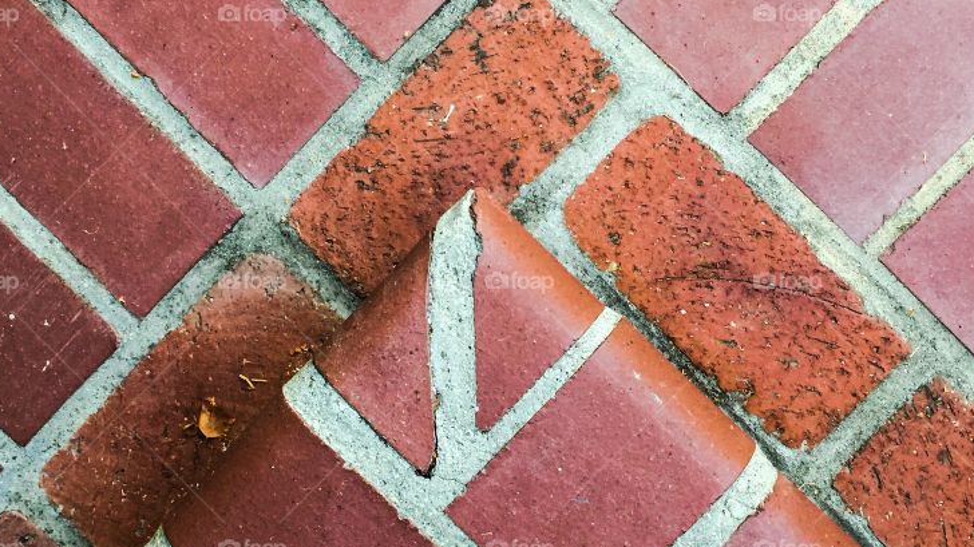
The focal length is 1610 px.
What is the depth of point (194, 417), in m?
0.86
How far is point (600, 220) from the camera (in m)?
0.85
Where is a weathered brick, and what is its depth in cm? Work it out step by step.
Position in the image: (731, 284)
Opposite edges: (604, 165), (858, 400)
Size in the image = √((858 − 604)² + (400 − 165)²) = 346 px
Real size ≈ 18.4 cm
Depth = focal length × real size / size in the image = 1610 × 18.4 / 346 = 85.6 cm
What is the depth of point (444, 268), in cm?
80.4
